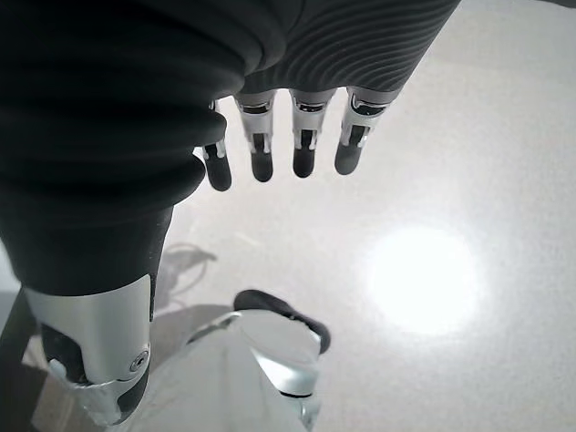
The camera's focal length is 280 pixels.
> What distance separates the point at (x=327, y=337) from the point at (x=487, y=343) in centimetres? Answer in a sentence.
Between the point at (x=327, y=337) and the point at (x=487, y=343), the distance is 27.1 cm.
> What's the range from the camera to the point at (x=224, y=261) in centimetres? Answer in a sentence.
The camera is separated from the point at (x=224, y=261) by 57.2 cm.
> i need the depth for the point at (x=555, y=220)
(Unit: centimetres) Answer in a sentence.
The depth of the point at (x=555, y=220) is 50.0 cm.
